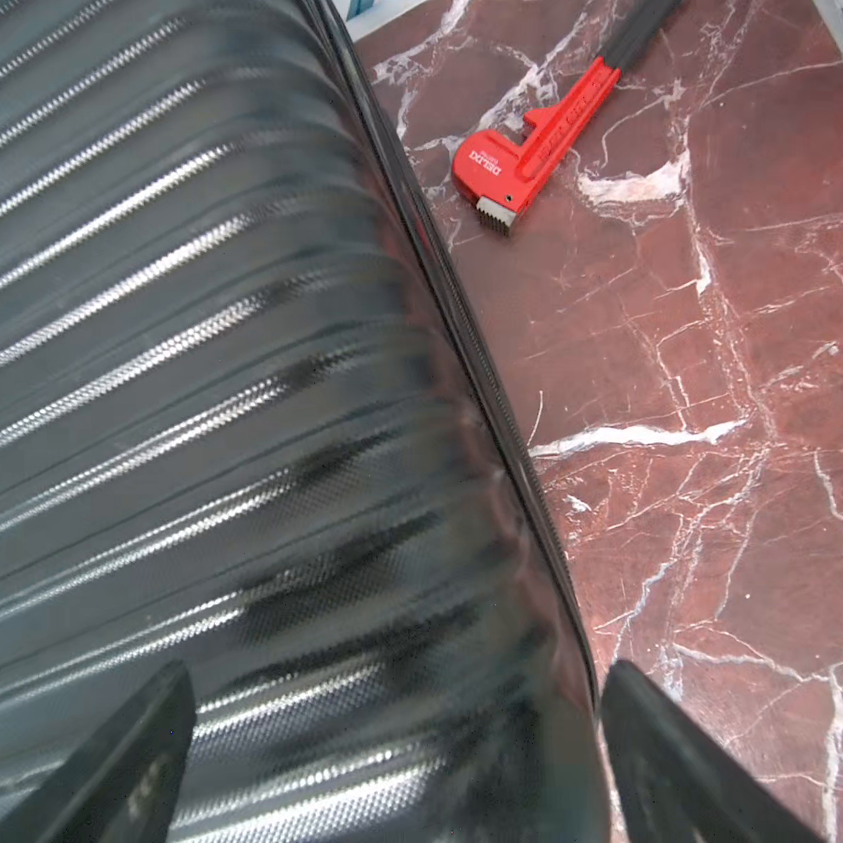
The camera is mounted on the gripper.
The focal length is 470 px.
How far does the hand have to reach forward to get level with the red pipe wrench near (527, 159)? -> approximately 284 mm
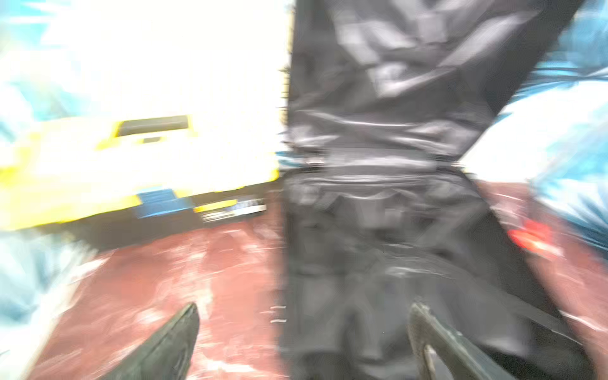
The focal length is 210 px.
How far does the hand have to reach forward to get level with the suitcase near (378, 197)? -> approximately 363 mm
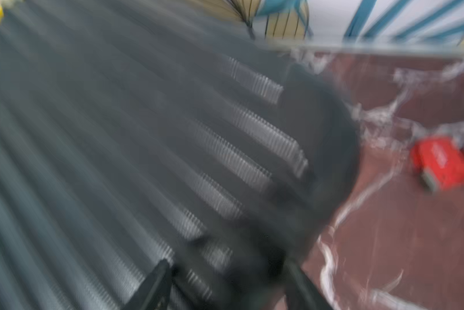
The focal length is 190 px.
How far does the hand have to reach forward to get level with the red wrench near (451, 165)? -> approximately 149 mm
